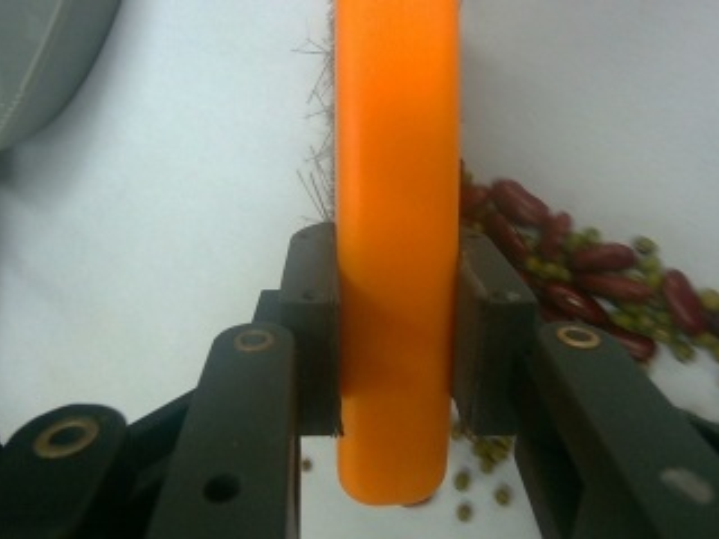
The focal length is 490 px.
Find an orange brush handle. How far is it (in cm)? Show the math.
Position in the image: (394, 34)
Edge pixels: (338, 252), (457, 252)
Span in the image = 457 − 338 = 119 px
Real span ≈ 1.8 cm
Distance = focal length × real span / span in the image = 490 × 1.8 / 119 = 7.4 cm
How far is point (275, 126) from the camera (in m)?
0.166
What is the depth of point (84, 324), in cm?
23.0
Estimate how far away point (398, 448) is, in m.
0.079
